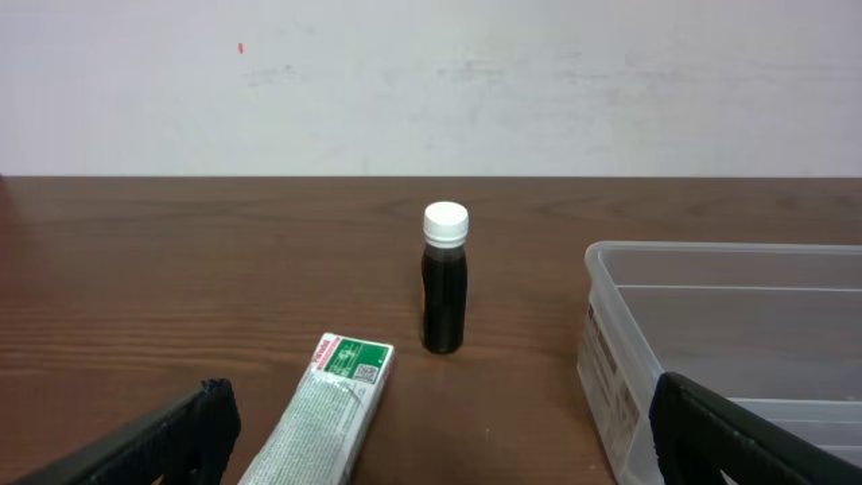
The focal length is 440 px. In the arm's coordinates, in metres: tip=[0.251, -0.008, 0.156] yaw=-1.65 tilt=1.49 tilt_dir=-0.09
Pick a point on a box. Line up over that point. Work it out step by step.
Box: pixel (306, 456)
Spot straight below the gripper: below the picture
Offset right in the picture ≈ -0.061 m
Offset up in the picture ≈ 0.076 m
Picture right, in the arm's axes = (cos(yaw), sin(yaw)) = (cos(-1.65), sin(-1.65)) = (-0.079, -0.997)
Picture up, in the arm's axes = (-sin(yaw), cos(yaw)) = (0.997, -0.079)
Move = offset right * picture right + offset up * picture up = -0.061 * (-0.079, -0.997) + 0.076 * (0.997, -0.079) = (0.081, 0.055) m
Goal = tip + move = (0.251, -0.008) + (0.081, 0.055) = (0.332, 0.047) m
Distance to move = sqrt(0.081^2 + 0.055^2) = 0.098 m
Lined up before the move (within 0.02 m)? 0.098 >= 0.02, so no
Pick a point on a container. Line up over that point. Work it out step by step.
Container: pixel (734, 315)
Spot straight below the gripper: below the picture
Offset right in the picture ≈ 0.216 m
Offset up in the picture ≈ 0.170 m
Picture right, in the arm's axes = (cos(yaw), sin(yaw)) = (cos(-1.65), sin(-1.65)) = (-0.079, -0.997)
Picture up, in the arm's axes = (-sin(yaw), cos(yaw)) = (0.997, -0.079)
Move = offset right * picture right + offset up * picture up = 0.216 * (-0.079, -0.997) + 0.170 * (0.997, -0.079) = (0.152, -0.229) m
Goal = tip + move = (0.251, -0.008) + (0.152, -0.229) = (0.403, -0.237) m
Distance to move = sqrt(0.152^2 + (-0.229)^2) = 0.275 m
Lined up before the move (within 0.02 m)? 0.275 >= 0.02, so no
